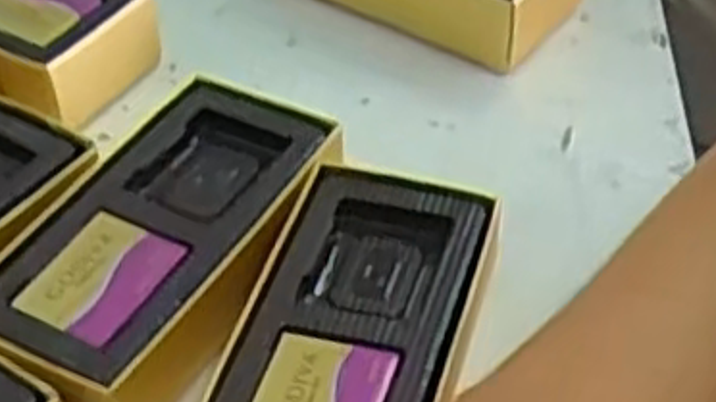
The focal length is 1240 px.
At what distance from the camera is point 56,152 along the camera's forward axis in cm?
37.2

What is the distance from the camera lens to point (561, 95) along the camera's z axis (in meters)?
0.43

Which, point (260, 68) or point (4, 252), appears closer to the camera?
point (4, 252)

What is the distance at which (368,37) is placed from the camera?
0.46 metres

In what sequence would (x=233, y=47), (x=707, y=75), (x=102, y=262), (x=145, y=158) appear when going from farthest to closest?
(x=707, y=75), (x=233, y=47), (x=145, y=158), (x=102, y=262)

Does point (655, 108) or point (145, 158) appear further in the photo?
point (655, 108)

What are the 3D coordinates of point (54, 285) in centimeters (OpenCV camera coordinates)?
(-8.1, 2.3, 33.1)

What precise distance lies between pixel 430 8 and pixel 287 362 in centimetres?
18.0

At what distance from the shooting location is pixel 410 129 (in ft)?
1.38

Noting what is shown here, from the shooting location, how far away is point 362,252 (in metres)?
0.34

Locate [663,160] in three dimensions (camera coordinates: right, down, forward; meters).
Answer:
(0.100, -0.013, 0.407)

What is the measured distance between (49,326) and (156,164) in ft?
0.22

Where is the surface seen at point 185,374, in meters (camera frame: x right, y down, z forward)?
(-0.048, 0.048, 0.340)

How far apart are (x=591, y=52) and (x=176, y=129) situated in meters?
0.16

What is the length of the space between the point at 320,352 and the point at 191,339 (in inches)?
1.97

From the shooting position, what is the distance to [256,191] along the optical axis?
36.5 cm

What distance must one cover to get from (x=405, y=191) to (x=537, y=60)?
110 mm

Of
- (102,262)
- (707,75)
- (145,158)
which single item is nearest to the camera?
(102,262)

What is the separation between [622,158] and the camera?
16.02 inches

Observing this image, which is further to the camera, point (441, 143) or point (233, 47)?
point (233, 47)

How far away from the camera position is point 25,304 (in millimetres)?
327

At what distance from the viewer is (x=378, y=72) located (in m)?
0.44

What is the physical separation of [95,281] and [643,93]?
8.21 inches
